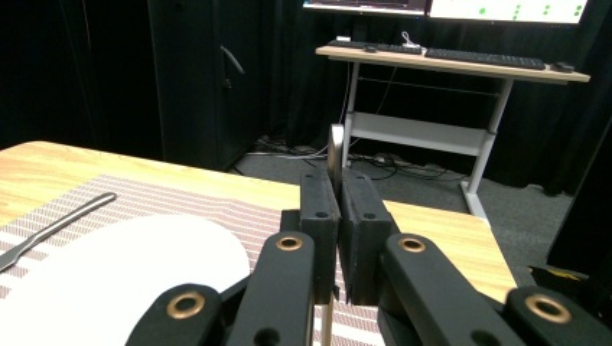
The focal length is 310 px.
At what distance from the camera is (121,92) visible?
138.7 cm

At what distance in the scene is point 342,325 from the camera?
27.7cm

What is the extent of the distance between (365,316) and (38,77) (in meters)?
1.550

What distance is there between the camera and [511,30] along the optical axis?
153.1 cm

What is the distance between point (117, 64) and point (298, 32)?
1.014m

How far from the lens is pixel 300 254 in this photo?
0.219 feet

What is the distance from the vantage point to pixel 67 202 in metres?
0.420

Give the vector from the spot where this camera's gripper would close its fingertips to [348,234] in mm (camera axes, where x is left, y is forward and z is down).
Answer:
(-2, -31, 9)

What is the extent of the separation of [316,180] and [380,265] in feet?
0.116

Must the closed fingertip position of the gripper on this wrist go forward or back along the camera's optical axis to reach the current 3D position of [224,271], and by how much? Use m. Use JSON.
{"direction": "forward", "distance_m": 0.202}

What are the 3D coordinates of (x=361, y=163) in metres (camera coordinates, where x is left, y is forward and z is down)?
(-0.365, 2.045, -0.060)

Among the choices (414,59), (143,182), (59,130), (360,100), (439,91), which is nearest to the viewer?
(143,182)

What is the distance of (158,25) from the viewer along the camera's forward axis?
1.282 m

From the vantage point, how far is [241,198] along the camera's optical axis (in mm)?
453

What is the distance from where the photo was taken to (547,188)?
1.832m

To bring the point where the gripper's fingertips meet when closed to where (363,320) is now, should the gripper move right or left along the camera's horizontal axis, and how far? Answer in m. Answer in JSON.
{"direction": "right", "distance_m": 0.043}

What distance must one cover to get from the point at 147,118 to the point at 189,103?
20.7 centimetres

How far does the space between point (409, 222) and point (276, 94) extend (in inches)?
72.12

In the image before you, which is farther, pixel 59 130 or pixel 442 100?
pixel 442 100

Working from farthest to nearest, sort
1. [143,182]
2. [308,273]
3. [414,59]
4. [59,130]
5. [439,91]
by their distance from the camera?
[439,91], [59,130], [414,59], [143,182], [308,273]

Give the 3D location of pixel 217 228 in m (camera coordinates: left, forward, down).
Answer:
(0.102, 0.361, 0.064)

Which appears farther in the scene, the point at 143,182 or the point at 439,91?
the point at 439,91

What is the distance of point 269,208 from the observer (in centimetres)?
43.4

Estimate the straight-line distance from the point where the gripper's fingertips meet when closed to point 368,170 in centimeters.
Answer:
187.2

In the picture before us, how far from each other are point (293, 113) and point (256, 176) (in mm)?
542

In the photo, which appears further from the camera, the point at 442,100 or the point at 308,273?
the point at 442,100

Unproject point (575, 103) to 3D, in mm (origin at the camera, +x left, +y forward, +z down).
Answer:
(-1415, 1633, -367)
